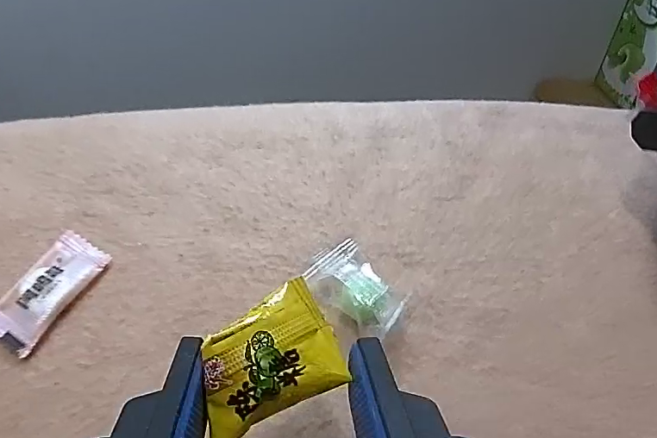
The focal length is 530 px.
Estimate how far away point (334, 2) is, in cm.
65.1
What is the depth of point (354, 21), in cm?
67.8
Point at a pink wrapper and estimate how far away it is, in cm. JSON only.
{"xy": [20, 319], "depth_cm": 15.7}
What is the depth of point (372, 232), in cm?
20.3
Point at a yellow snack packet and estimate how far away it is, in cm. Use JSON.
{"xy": [278, 353], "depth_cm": 11.0}
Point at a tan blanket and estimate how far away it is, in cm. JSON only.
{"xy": [603, 311], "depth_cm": 18.5}
